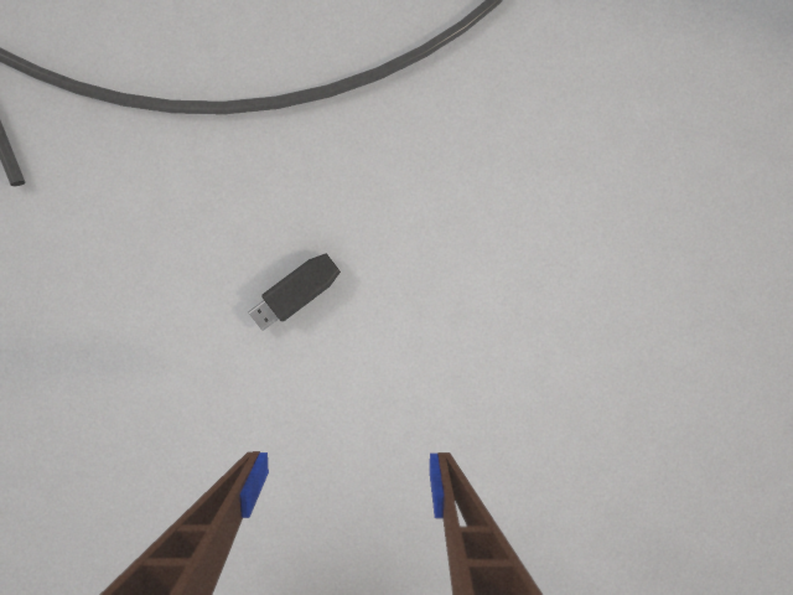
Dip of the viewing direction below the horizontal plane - 83°
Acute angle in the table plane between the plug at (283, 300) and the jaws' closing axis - 38°
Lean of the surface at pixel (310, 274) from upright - 89°
